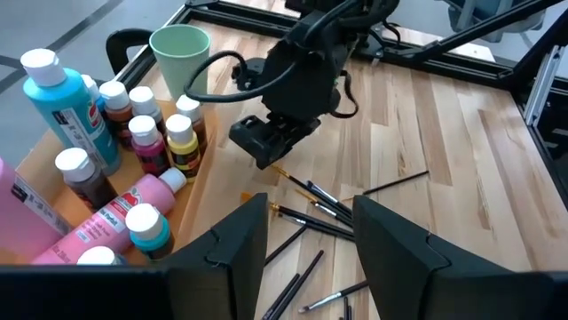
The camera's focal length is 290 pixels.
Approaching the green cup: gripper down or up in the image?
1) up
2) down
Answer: 1
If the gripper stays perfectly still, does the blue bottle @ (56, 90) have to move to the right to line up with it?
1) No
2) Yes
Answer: 2
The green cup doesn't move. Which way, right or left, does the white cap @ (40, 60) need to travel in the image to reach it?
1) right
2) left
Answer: 1
